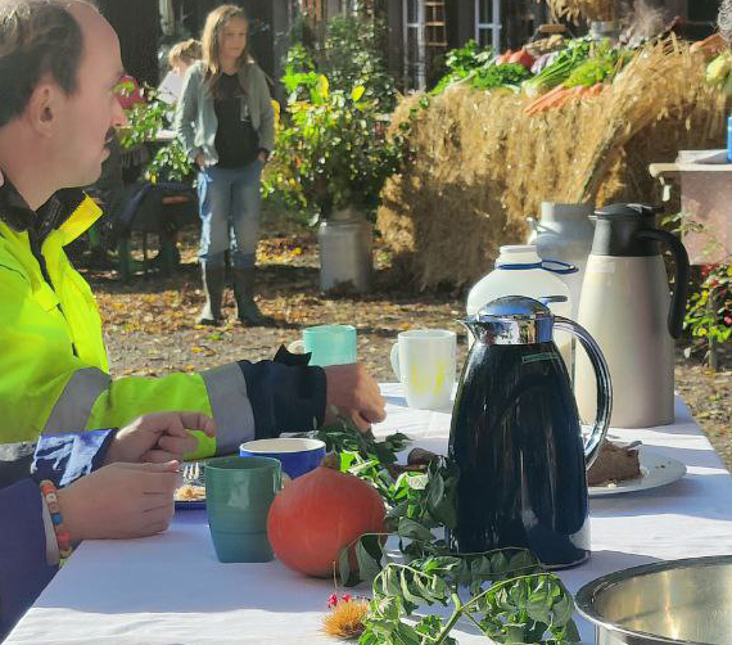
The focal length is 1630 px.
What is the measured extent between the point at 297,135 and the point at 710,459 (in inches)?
383

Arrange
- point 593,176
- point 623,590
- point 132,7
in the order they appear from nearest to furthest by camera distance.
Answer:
point 623,590, point 593,176, point 132,7

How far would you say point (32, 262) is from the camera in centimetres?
303

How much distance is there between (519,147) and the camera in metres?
11.1

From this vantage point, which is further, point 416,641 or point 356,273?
point 356,273

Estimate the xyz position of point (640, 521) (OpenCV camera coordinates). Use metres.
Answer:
(0.41, 0.30, 2.44)

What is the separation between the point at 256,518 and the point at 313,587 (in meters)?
0.16

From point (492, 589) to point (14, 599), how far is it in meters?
0.91

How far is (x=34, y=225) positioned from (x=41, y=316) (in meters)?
0.24

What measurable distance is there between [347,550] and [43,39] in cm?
140

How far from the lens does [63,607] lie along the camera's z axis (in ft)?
6.76

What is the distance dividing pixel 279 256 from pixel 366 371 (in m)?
11.6

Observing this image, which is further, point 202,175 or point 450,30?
point 450,30

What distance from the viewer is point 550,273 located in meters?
3.12

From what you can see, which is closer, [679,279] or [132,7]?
[679,279]

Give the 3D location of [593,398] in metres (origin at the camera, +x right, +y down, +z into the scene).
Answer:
(0.42, 0.14, 3.05)

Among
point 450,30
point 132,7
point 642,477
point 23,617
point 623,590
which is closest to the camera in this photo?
point 623,590

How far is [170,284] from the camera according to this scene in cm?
1322

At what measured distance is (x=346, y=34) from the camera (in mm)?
19216

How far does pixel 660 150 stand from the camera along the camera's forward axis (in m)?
10.3

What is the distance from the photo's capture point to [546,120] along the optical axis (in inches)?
429

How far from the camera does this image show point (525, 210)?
11130 millimetres

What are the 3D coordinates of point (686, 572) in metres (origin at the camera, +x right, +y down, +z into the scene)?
(0.29, 0.23, 1.50)
